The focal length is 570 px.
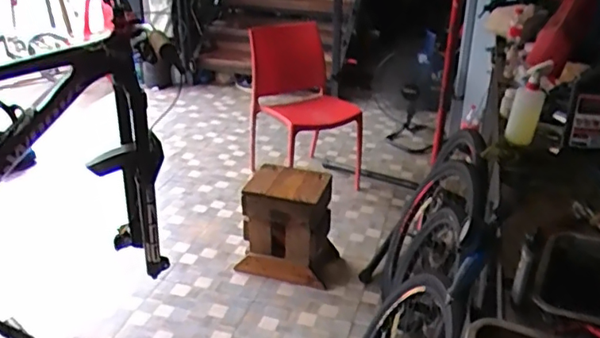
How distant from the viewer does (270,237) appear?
2271 millimetres

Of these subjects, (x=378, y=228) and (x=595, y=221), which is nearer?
(x=595, y=221)

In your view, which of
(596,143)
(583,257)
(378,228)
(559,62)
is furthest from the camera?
(378,228)

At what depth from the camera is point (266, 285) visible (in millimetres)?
2285

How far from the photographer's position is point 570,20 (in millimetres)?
1909

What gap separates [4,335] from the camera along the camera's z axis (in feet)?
6.164

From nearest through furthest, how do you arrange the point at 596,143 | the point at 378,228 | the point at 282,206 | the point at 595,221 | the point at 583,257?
the point at 583,257
the point at 595,221
the point at 596,143
the point at 282,206
the point at 378,228

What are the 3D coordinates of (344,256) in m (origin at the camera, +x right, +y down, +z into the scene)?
(0.199, 0.390, 2.512)

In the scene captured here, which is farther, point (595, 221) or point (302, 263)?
point (302, 263)

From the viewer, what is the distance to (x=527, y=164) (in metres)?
1.323

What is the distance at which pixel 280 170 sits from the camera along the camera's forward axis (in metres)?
2.366

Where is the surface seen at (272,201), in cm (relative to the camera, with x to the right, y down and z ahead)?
(-10.6, 12.7, 218.0)

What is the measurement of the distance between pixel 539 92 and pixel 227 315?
4.436ft

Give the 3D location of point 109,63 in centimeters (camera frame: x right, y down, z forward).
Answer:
(-43.6, -24.1, 129.8)

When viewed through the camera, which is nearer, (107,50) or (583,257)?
(583,257)

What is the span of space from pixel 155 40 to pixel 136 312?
1.313 m

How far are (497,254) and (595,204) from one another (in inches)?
11.57

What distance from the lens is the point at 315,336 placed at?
2076mm

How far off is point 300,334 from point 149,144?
0.980 metres

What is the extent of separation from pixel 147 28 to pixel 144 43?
5.4 cm

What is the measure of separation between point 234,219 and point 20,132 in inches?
60.60

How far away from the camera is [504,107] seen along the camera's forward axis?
62.46 inches

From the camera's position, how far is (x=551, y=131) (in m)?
1.581
